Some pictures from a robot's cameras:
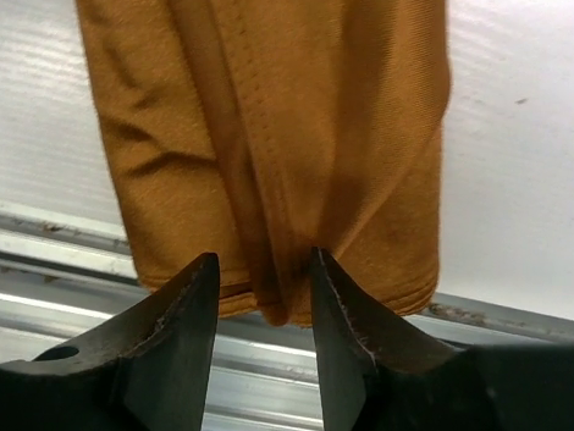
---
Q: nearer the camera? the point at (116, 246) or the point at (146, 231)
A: The point at (146, 231)
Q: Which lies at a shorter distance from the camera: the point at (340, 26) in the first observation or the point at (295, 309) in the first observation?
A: The point at (340, 26) in the first observation
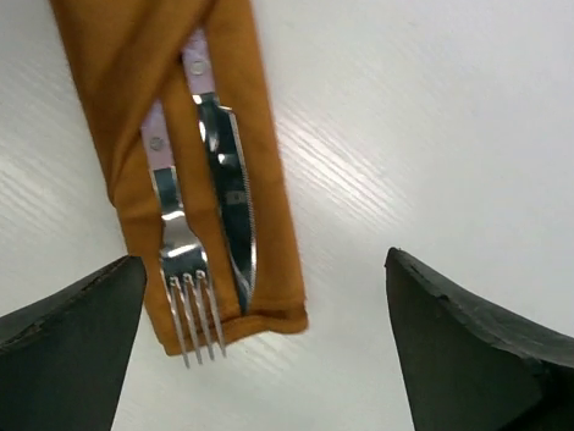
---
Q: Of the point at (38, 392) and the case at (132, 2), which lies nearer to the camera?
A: The point at (38, 392)
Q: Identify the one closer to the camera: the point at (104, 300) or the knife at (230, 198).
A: The point at (104, 300)
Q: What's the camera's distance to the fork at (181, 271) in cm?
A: 24.9 centimetres
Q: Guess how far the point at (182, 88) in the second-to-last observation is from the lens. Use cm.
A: 13.3 centimetres
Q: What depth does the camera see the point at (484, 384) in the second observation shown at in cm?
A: 7.8 centimetres
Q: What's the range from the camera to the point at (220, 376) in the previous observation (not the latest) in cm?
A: 20.9 centimetres
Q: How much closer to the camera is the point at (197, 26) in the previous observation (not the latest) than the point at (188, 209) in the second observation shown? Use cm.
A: 12.1 centimetres
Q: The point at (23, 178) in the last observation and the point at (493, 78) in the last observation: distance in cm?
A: 26.4 centimetres
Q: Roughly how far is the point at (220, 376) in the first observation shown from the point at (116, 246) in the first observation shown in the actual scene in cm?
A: 7.5 centimetres
